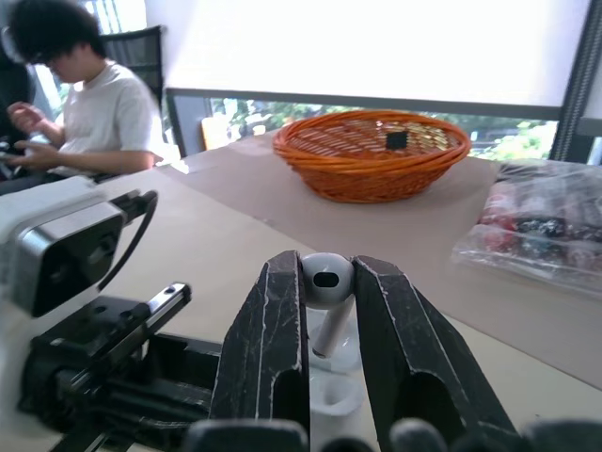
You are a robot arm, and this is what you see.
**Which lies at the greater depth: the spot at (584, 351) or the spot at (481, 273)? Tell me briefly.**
Looks like the spot at (481, 273).

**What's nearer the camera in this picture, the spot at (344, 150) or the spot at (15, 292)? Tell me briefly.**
The spot at (15, 292), by the look of it.

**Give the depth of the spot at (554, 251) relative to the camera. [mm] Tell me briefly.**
Approximately 322 mm.

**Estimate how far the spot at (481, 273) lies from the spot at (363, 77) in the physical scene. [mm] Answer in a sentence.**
It's about 693 mm.

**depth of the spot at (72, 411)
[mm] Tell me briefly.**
Close to 140 mm.

